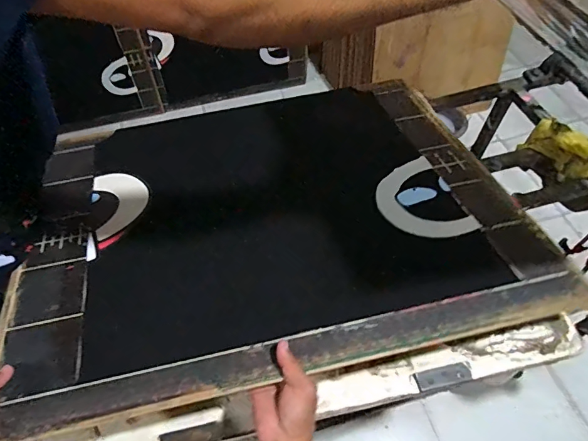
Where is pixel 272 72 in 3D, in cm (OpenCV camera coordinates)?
(-11.4, -73.4, 204.2)

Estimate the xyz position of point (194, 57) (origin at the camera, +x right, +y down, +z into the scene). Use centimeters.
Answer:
(-47.2, -76.4, 188.6)

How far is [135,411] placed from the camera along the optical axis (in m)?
0.470

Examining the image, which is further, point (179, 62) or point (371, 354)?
point (179, 62)

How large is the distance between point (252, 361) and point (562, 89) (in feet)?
6.748

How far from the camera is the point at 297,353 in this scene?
0.529m

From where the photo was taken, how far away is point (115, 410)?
465mm

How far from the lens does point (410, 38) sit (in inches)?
66.35

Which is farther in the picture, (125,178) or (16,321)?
(125,178)

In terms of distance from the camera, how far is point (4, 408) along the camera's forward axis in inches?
18.15

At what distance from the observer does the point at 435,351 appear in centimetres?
65.8

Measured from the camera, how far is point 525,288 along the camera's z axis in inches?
24.61

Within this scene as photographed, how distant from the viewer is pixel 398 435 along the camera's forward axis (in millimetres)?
1264

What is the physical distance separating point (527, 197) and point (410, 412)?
748mm

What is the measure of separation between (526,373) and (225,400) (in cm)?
110.3

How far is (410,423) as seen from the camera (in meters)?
1.273

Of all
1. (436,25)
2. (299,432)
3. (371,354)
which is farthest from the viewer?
(436,25)

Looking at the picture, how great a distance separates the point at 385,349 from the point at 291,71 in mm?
1762

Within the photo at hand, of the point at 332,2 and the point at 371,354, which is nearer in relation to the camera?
the point at 332,2

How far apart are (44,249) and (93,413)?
0.963ft

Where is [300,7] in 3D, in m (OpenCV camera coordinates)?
(0.004, -0.152, 0.293)

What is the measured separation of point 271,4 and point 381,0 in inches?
3.16

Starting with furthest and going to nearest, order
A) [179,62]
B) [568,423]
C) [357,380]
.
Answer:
[179,62] → [568,423] → [357,380]
